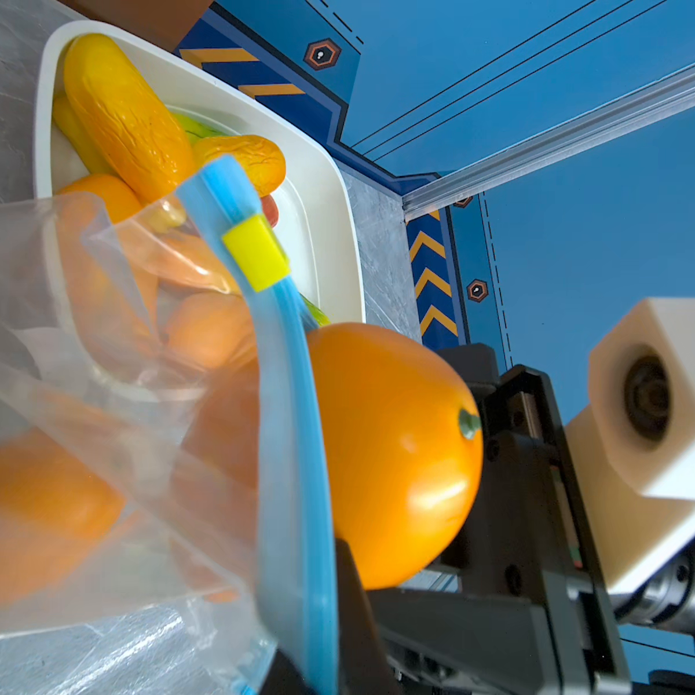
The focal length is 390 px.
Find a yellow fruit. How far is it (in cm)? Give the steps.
Position in the image: (140, 138)
Edges: (92, 139), (153, 92)
Size in the image = sqrt((153 - 92)**2 + (139 - 92)**2) = 77 px
Real size ~ 5.6 cm
Depth = focal length * real size / size in the image = 390 * 5.6 / 77 = 28.4 cm
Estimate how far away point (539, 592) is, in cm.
10.9
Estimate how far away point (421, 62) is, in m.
0.517
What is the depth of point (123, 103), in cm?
28.0
